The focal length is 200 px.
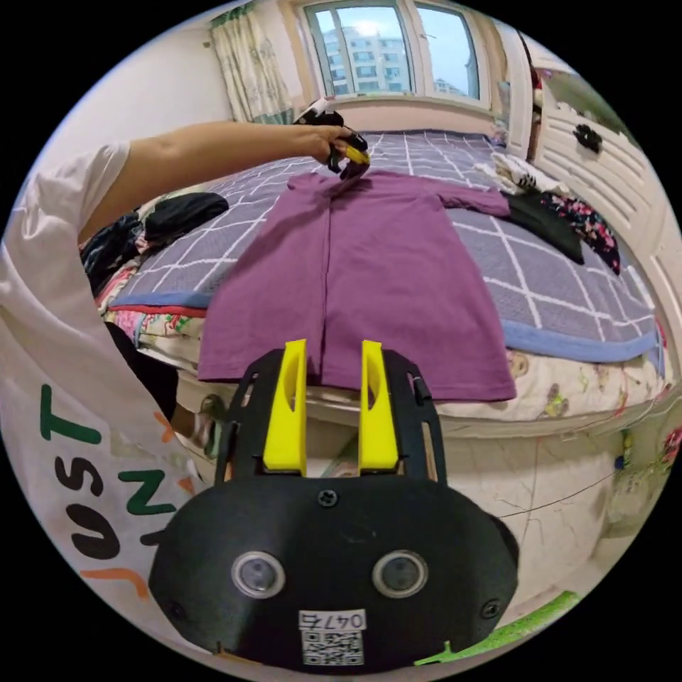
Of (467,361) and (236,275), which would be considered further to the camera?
(236,275)

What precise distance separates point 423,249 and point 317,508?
33.3cm

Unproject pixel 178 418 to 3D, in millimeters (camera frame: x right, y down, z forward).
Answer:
(-498, 223, 466)

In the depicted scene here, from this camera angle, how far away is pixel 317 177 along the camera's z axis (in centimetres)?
47.1

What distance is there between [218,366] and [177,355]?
0.491ft

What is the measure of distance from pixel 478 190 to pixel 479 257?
1.144 feet

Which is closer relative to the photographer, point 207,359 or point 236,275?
point 207,359

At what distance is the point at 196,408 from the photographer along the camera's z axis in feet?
2.316

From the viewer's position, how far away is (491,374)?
17.8cm

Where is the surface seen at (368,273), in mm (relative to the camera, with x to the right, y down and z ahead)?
(38, -99, 258)

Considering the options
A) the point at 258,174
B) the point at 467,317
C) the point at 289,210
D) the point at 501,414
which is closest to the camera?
the point at 501,414

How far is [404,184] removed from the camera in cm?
43.2

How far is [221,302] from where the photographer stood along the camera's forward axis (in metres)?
0.251

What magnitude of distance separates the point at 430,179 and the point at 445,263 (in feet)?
1.474

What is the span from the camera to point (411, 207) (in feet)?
1.136

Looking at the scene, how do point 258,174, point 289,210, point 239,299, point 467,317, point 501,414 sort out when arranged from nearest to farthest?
point 501,414, point 467,317, point 239,299, point 289,210, point 258,174

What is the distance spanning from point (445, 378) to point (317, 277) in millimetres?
200

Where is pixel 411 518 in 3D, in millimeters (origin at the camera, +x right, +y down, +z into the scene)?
(19, 45, 39)

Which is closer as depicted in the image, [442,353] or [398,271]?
[442,353]

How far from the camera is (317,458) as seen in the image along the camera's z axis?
1.949 feet

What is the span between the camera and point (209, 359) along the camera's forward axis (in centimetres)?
22.3

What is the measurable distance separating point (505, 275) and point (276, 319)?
34.5cm

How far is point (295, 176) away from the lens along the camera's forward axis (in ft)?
1.591
